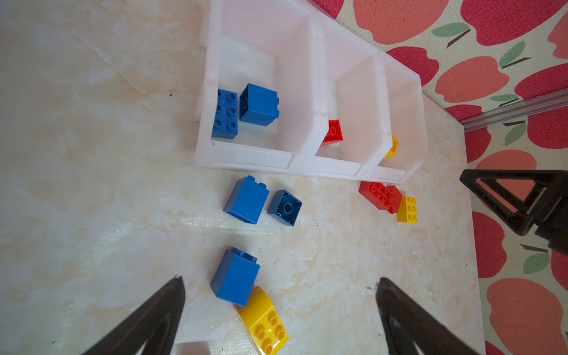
Prompt: If the small yellow brick at (407, 210) were moved to exactly where the tall blue block at (225, 123) is, would it look smaller in the photo?
A) no
B) yes
Response: A

Prompt: If this photo were mirrored horizontally, would the small yellow brick at (407, 210) appear to the right or left of the blue brick at (249, 195)?
A) right
B) left
Response: B

Prompt: Were the tall blue block at (225, 123) swapped with the small yellow brick at (407, 210), would the tall blue block at (225, 123) move toward the left side of the frame?
A) yes
B) no
Response: B

Prompt: Someone who gets it right says the tall blue block at (225, 123) is on which side of the gripper in the camera view, right or left?
A) right
B) left
Response: B

Prompt: When rendering a z-buffer whose values increase with distance from the camera, which has the larger value, the small yellow brick at (407, 210) or the blue brick at (249, 195)?
A) the blue brick
B) the small yellow brick
Response: B

